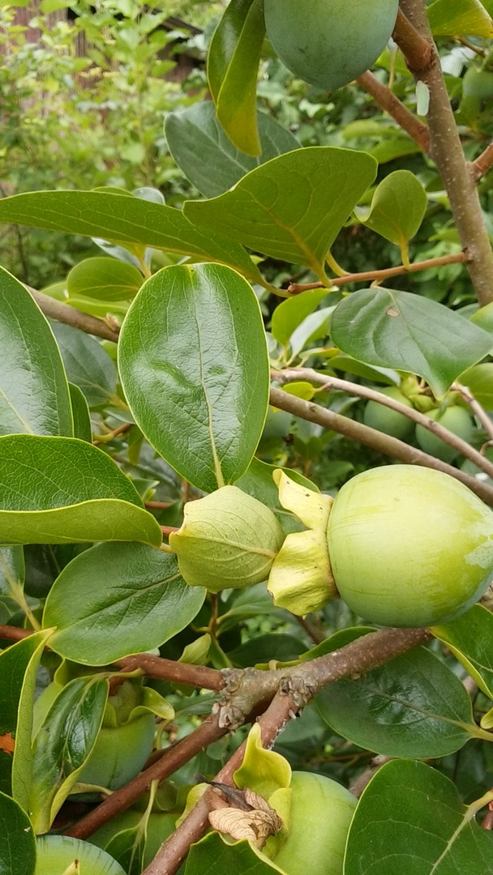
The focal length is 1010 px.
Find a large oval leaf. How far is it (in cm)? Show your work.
Pixel: (197, 371)
Endpoints: (185, 266), (211, 490)
Apparent size = √((211 - 185)² + (490 - 266)²) = 226 px
True size ≈ 9.5 cm
Depth = focal length · true size / apparent size = 1010 · 9.5 / 226 = 42.5 cm
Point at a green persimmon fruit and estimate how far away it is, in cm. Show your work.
Pixel: (119, 753)
Endpoints: (89, 783), (154, 718)
Apparent size = √((154 - 89)² + (783 - 718)²) = 92 px
True size ≈ 4.1 cm
Depth = focal length · true size / apparent size = 1010 · 4.1 / 92 = 45.0 cm
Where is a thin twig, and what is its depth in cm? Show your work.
Pixel: (382, 273)
Endpoints: (289, 291), (464, 258)
Apparent size = √((464 - 289)² + (291 - 258)²) = 178 px
True size ≈ 10.0 cm
Depth = focal length · true size / apparent size = 1010 · 10.0 / 178 = 56.7 cm
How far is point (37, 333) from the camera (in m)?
0.42
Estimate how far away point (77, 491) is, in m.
0.40
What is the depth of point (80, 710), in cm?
42.4
